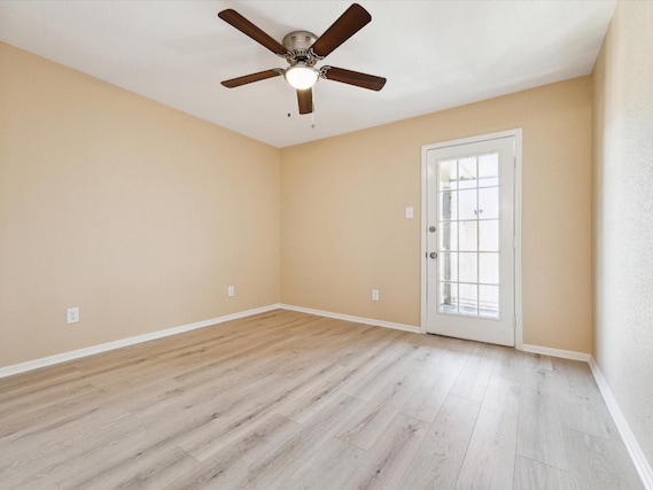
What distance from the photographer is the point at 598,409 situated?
182 cm

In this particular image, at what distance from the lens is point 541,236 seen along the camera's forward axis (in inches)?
107

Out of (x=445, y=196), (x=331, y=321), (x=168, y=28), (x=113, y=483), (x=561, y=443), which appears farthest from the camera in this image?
(x=331, y=321)

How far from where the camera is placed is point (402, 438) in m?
1.54

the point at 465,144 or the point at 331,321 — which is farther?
the point at 331,321

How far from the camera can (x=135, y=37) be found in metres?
2.08

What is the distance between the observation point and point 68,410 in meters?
1.75

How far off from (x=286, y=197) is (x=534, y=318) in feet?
11.1

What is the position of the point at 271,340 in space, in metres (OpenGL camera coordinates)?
(-0.57, -0.99, -3.04)

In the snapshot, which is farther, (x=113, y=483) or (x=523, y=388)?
(x=523, y=388)

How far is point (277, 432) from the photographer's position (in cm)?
158

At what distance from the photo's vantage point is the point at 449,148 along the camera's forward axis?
3184 millimetres

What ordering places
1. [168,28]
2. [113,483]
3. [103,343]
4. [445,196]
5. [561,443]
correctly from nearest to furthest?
[113,483] < [561,443] < [168,28] < [103,343] < [445,196]

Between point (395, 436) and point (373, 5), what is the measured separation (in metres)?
2.50

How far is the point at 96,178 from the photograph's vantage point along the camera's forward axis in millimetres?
2630

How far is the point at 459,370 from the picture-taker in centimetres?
238

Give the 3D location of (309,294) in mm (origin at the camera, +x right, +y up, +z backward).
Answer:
(-254, -715, -4257)

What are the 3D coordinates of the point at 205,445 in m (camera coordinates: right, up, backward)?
(-0.60, -1.00, -1.46)

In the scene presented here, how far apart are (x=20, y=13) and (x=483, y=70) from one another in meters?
3.35

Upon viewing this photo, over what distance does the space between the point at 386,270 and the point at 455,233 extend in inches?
35.1

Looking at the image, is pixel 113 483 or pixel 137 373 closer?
pixel 113 483

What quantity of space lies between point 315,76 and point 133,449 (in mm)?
2439

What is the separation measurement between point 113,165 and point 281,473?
290 centimetres
